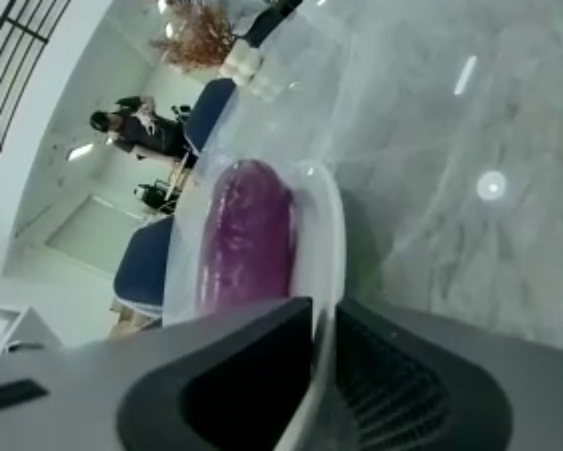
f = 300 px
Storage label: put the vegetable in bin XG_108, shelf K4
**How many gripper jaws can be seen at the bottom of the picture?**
There are two gripper jaws.

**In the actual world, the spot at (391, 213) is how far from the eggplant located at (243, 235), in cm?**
about 7.1 cm

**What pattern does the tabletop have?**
It has a grey and white marbled pattern.

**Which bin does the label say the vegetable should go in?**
Bin XG_108

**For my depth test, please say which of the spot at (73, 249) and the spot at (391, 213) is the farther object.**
the spot at (73, 249)

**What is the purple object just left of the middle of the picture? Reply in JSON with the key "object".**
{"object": "eggplant"}

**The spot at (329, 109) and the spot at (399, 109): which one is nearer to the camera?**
the spot at (399, 109)

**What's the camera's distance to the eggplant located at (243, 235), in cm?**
about 14.1 cm

